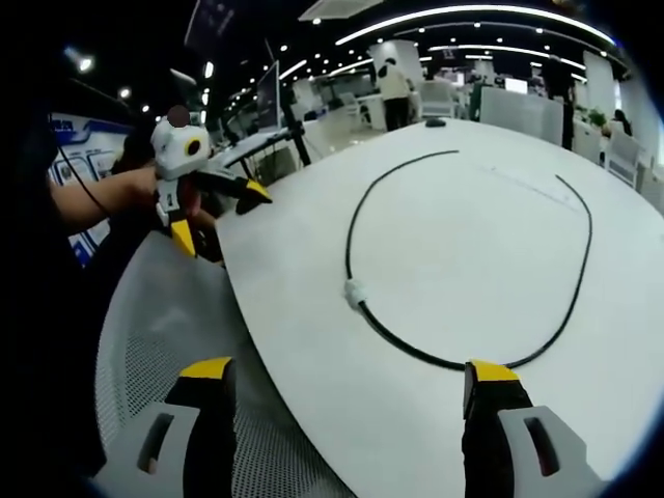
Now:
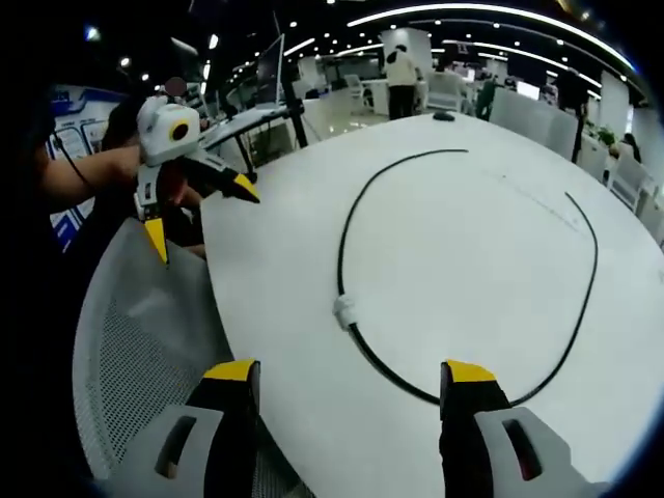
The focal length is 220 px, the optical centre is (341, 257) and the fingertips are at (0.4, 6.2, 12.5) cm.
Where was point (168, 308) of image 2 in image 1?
[190, 319]
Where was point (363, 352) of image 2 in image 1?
[372, 325]
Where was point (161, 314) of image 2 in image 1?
[184, 327]
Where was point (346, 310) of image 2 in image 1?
[354, 290]
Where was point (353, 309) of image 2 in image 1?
[361, 289]
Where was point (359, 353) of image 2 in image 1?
[368, 326]
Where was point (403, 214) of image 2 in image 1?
[402, 210]
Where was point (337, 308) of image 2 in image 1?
[347, 291]
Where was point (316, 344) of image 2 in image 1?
[330, 324]
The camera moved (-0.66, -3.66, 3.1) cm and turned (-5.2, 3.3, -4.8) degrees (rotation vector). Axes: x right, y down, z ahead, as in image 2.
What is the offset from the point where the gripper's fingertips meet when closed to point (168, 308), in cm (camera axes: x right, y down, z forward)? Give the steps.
Same point in image 1: (190, 319)
Lens distortion: too large to triangulate
Estimated depth ≈ 21.6 cm
Right of the camera ≈ -22.7 cm
Down from the camera ≈ 6.7 cm
From the fingertips = (right, down, depth) - fingertips = (-22.7, 6.7, 21.6) - (0.4, 6.2, 12.5) = (-23.1, 0.5, 9.1) cm
Is that point where the fingertips would close? no
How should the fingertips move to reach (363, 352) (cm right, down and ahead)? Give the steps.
Same point in image 1: (372, 325)
Lens distortion: small
With the camera's turn undone = (372, 325) rotated by (5.2, -3.3, 4.8) degrees = (354, 305)
Disparity in y = 305 - 352 = -47 px
Pixels from centre = 305 - 257 = 48 px
Depth = (focal length × move down - pixels from centre × move ahead) / disparity = (220 × (-3.66) - 48 × 3.1) / (-47) = (-805.2 - 148.8) / (-47) = -954 / (-47) = 20.3 cm
Right of the camera ≈ 2.2 cm
Down from the camera ≈ 9.4 cm
From the fingertips = (right, down, depth) - fingertips = (2.2, 9.4, 20.3) - (0.4, 6.2, 12.5) = (1.8, 3.2, 7.8) cm
Is that point where the fingertips would close? no
